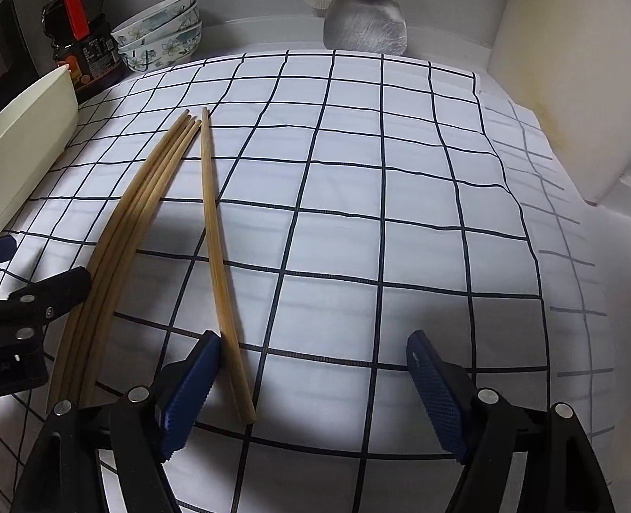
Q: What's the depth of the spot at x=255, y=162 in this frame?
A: about 17.7 cm
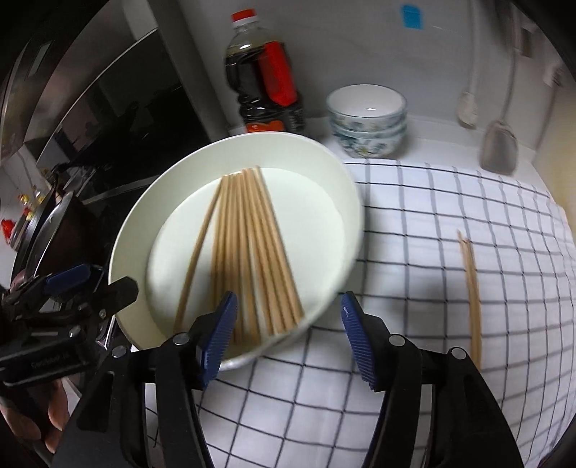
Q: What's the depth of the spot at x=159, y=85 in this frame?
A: about 24.2 cm
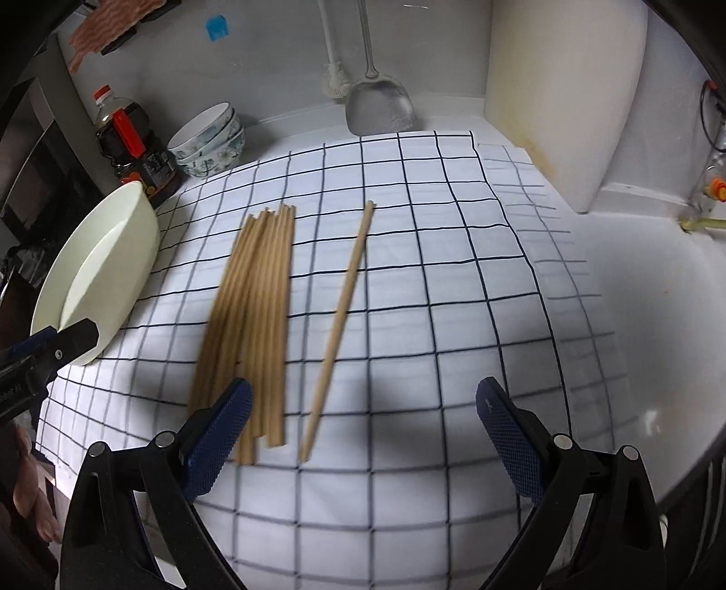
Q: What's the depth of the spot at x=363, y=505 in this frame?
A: about 14.1 cm
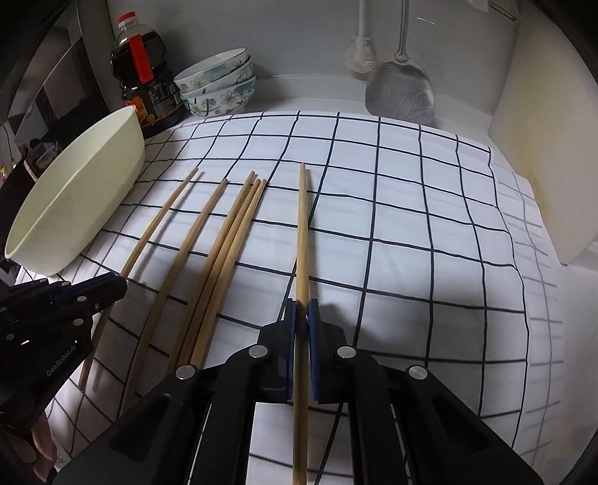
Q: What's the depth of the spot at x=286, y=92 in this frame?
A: about 31.2 cm
